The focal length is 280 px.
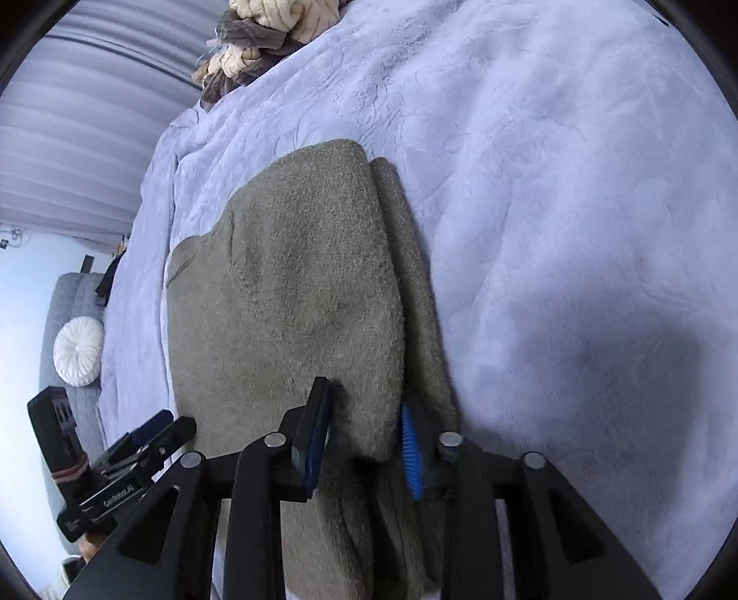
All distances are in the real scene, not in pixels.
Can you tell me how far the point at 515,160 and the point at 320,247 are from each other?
9.6 centimetres

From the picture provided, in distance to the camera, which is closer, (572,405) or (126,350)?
(572,405)

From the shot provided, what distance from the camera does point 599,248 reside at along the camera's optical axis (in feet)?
0.230

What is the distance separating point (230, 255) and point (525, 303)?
16.8 centimetres

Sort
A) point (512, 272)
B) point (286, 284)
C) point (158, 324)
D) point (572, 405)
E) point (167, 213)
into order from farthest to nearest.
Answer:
1. point (167, 213)
2. point (158, 324)
3. point (286, 284)
4. point (512, 272)
5. point (572, 405)

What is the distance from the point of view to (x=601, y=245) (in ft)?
0.228

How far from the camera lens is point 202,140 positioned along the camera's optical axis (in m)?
0.408

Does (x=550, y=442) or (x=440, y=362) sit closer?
(x=550, y=442)

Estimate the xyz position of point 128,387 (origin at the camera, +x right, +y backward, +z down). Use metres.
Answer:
(-0.524, -0.459, 0.158)

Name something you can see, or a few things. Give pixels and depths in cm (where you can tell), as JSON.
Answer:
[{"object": "garment", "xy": [286, 286], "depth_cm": 13.5}, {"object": "round white cushion", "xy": [78, 350]}, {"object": "pleated curtain", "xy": [92, 115]}]

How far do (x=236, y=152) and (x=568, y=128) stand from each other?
0.917ft

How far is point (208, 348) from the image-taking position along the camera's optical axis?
0.571 ft

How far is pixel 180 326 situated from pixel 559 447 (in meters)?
0.262

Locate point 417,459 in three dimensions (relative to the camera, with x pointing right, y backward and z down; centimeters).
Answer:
(1.6, -7.5, 4.2)

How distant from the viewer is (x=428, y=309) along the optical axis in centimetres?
12.0

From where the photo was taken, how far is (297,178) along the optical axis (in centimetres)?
14.0

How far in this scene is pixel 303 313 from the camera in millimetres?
128

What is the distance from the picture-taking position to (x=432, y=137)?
125 mm
